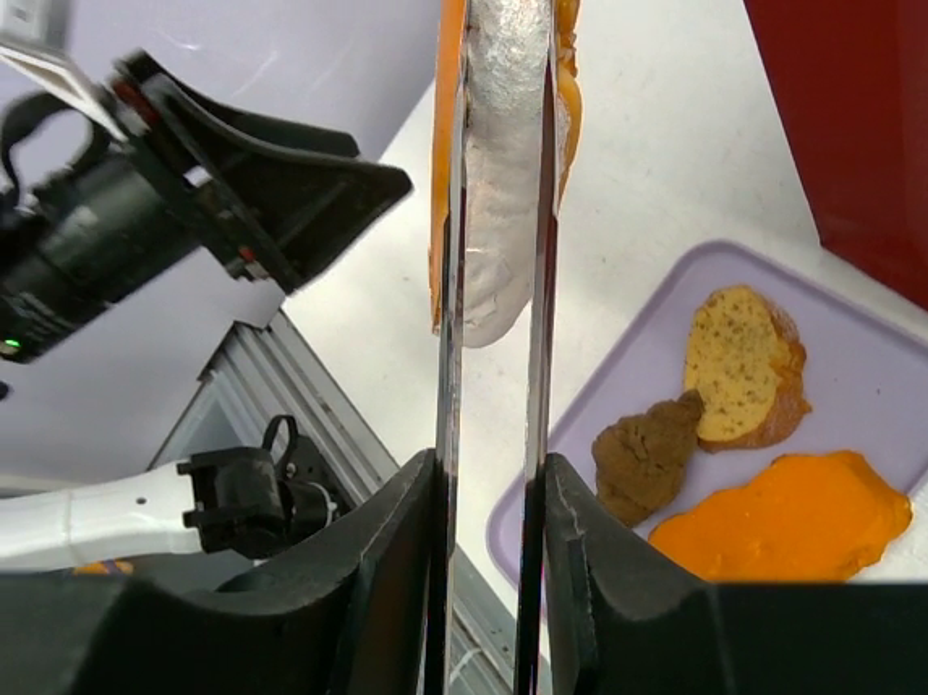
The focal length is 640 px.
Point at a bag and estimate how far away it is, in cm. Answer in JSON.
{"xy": [904, 94], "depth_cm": 23.3}
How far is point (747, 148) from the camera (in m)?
0.48
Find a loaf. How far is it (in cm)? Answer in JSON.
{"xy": [509, 36], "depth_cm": 14.2}
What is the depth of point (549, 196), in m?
0.15
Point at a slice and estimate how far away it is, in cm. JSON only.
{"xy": [747, 353], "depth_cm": 42.4}
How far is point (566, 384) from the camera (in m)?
0.52
